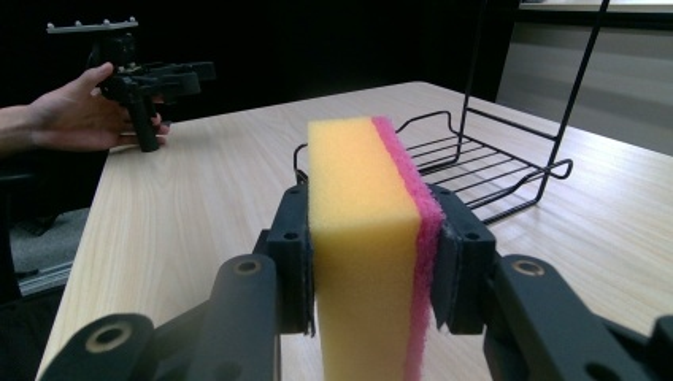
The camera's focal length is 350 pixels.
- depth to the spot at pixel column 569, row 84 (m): 1.304
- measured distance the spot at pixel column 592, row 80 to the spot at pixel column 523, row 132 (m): 1.067
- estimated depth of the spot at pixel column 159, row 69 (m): 0.457
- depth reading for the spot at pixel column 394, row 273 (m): 0.078
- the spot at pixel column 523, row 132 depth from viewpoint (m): 0.462
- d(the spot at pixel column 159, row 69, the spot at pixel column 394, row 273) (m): 0.487
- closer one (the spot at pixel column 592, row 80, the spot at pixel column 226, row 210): spot at pixel column 226, row 210
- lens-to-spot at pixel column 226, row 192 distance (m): 0.365
